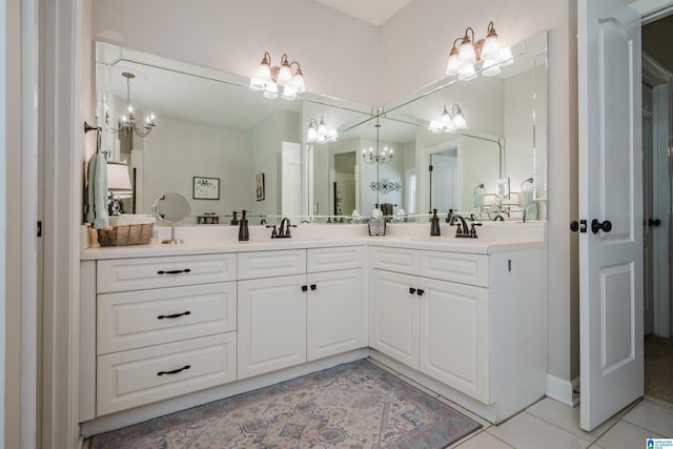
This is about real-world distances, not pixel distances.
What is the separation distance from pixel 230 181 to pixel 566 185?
211 cm

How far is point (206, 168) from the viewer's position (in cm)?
233

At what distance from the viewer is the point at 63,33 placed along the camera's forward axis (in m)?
1.26

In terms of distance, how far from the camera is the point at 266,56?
2512 mm

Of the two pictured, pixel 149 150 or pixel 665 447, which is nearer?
pixel 665 447

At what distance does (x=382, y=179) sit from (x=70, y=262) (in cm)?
239

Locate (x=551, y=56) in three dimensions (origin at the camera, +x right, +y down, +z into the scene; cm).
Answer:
(123, -97, 193)

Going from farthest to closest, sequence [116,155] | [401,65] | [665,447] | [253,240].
[401,65], [253,240], [116,155], [665,447]

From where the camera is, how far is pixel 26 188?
0.81m

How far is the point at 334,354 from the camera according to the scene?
2.27 meters

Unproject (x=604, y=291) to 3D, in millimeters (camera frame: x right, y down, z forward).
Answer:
(1309, 329, 1646)

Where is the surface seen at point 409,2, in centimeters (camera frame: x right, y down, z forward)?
(62, -188, 285)

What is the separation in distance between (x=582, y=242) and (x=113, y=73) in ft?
8.90

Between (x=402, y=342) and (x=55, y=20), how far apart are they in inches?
88.4

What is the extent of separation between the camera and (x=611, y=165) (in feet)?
5.52

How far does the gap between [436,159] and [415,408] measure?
178cm

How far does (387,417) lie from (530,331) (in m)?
0.89

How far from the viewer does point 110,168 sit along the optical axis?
6.23 ft

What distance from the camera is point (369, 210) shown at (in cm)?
313

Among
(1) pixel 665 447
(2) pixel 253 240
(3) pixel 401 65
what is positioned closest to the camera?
(1) pixel 665 447

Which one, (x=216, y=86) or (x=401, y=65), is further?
(x=401, y=65)

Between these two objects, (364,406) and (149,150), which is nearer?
(364,406)

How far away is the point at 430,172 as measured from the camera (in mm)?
2744
